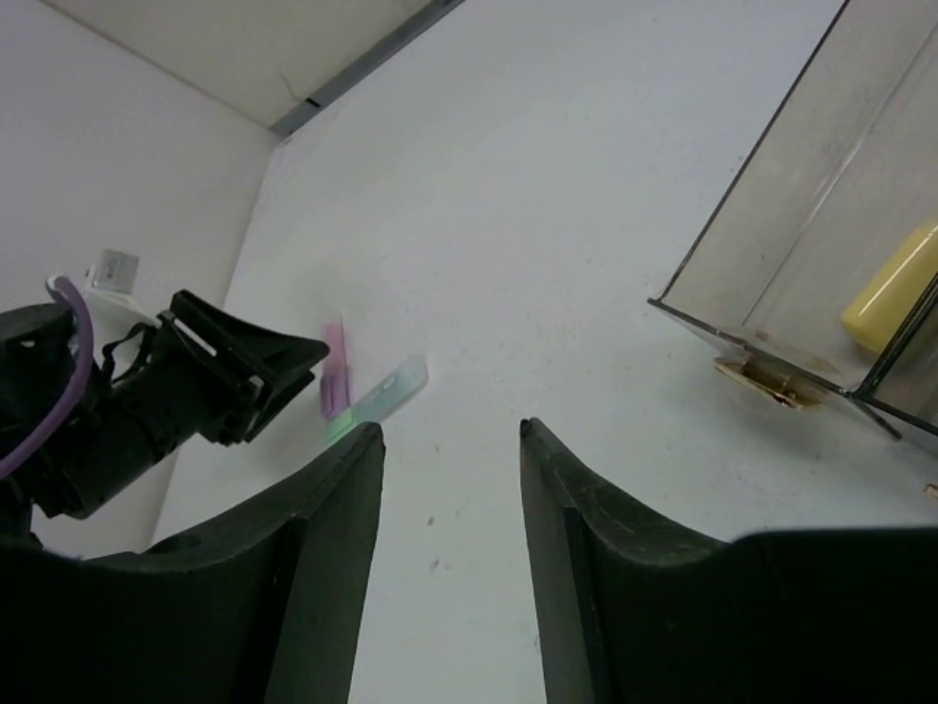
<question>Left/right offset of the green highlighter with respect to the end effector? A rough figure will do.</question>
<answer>About 41 mm left.</answer>
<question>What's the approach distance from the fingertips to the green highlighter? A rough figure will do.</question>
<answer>184 mm.</answer>
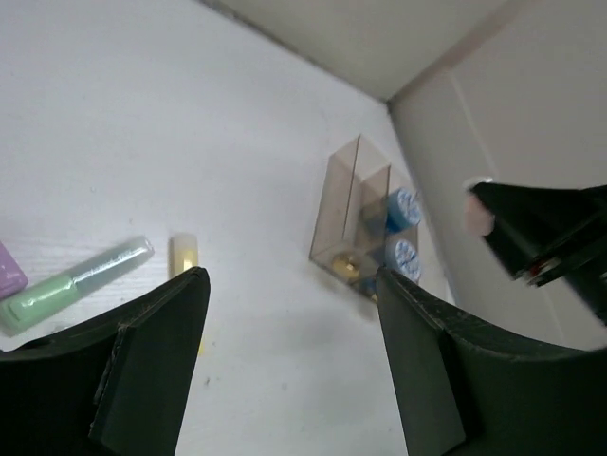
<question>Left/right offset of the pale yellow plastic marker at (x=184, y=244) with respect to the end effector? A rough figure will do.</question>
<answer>About 112 mm left.</answer>
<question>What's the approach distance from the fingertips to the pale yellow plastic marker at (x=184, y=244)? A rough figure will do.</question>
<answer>139 mm.</answer>
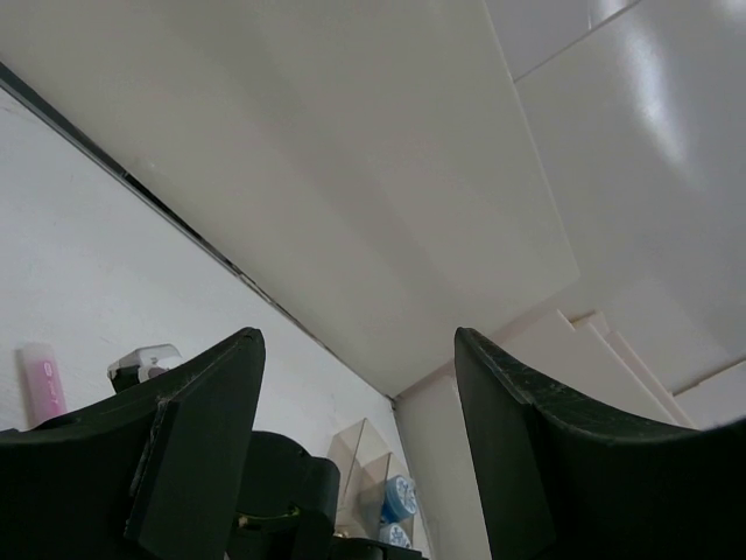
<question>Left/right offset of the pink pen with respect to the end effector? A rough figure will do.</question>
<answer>About 282 mm left.</answer>
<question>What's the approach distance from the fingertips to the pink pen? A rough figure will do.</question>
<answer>111 mm.</answer>
